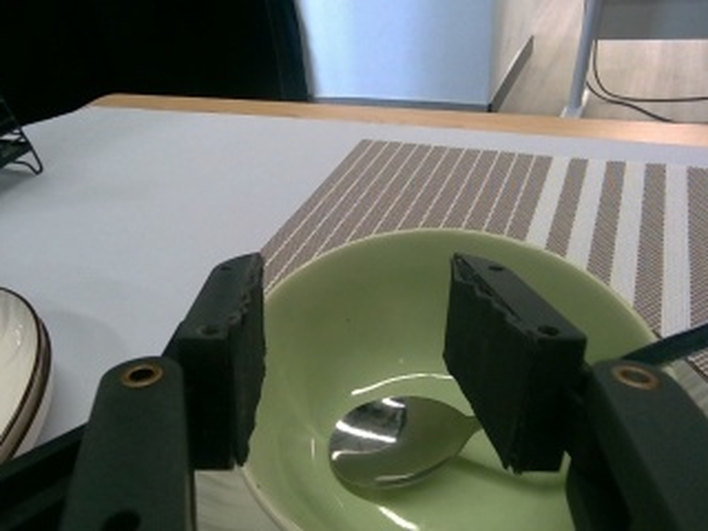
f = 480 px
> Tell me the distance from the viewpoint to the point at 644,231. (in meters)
~0.284 meters
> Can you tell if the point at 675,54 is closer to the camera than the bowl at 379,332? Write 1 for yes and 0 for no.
0
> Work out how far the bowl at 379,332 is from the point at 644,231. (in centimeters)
~18.2 centimeters
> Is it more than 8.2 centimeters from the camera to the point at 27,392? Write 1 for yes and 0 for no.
1
